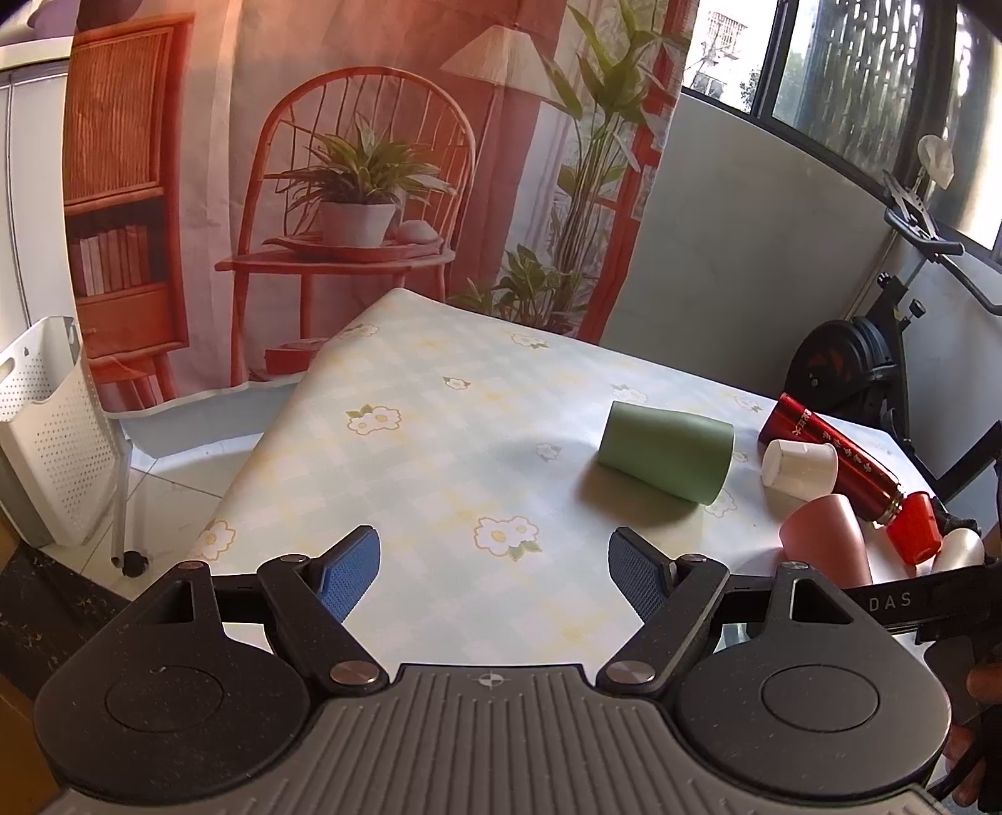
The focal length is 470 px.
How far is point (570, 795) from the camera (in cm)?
3.8
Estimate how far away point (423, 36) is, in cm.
56.5
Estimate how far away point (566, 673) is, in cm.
6.1
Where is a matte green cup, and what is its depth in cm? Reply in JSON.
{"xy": [680, 454], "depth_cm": 33.7}
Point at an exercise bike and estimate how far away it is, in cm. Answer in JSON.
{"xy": [847, 372], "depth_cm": 110.7}
